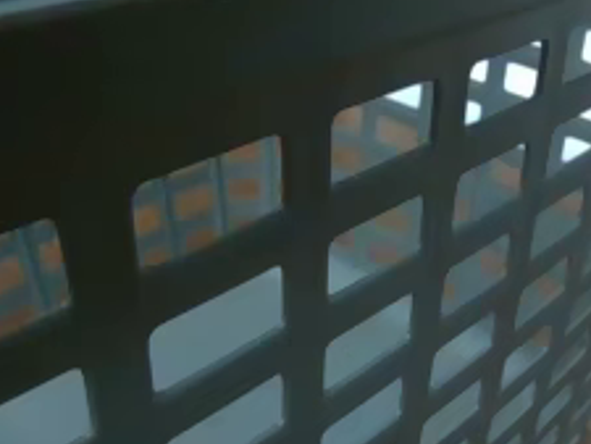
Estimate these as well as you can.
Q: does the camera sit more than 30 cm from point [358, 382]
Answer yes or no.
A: No
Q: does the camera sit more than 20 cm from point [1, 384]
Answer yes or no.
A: No
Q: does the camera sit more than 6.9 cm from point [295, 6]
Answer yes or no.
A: Yes
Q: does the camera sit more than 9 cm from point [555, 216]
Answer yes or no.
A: Yes
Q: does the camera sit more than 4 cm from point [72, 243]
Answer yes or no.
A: Yes
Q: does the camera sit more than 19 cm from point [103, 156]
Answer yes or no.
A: No
